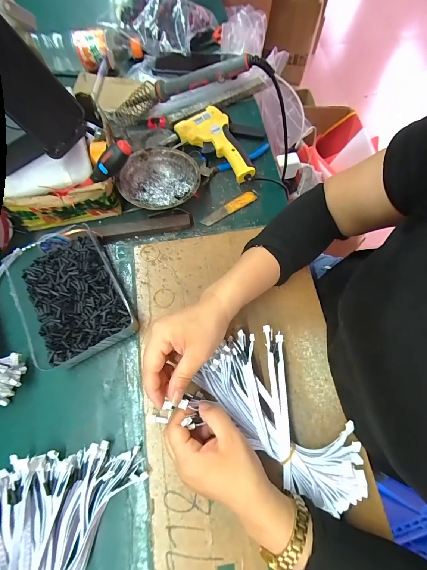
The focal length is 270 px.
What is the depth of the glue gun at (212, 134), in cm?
45.5
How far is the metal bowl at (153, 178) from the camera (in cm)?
42.6
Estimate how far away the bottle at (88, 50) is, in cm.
53.6
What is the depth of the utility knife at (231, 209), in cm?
43.5
